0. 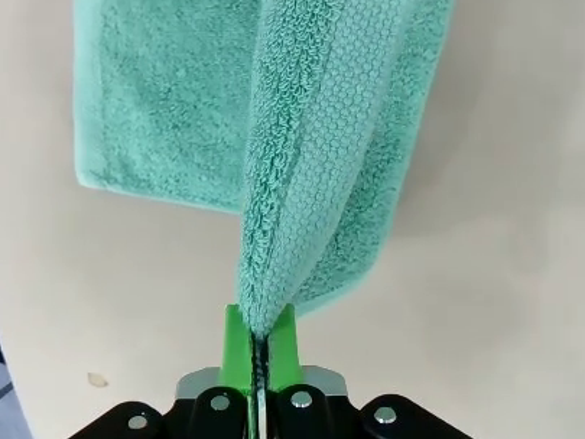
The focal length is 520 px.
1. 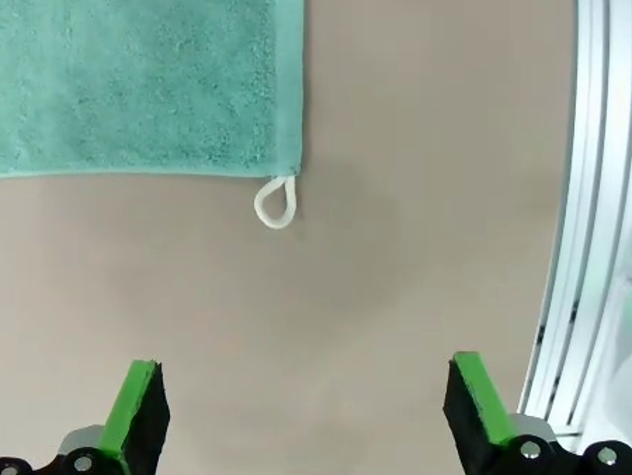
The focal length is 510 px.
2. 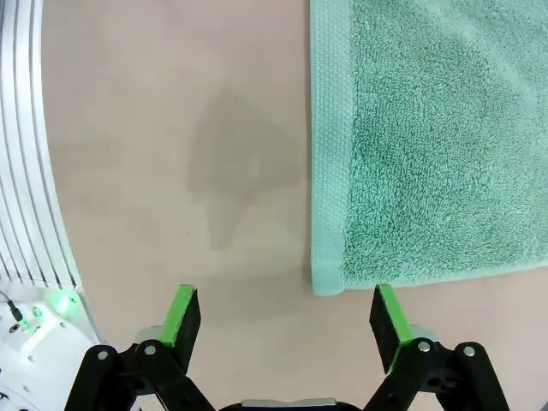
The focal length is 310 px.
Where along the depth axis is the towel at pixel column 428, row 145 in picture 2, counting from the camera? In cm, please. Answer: 14.1 cm
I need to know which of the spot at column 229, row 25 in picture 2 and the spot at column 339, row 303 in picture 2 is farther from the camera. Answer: the spot at column 339, row 303 in picture 2
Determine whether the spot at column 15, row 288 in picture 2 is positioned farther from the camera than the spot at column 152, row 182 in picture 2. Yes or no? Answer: yes
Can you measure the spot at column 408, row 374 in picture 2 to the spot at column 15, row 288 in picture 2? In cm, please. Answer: 51.6 cm
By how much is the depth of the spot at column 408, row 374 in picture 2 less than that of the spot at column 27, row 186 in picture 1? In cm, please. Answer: 24.5 cm
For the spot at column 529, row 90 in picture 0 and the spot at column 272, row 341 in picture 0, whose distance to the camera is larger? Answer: the spot at column 529, row 90 in picture 0
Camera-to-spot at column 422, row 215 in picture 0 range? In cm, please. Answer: 26.2 cm
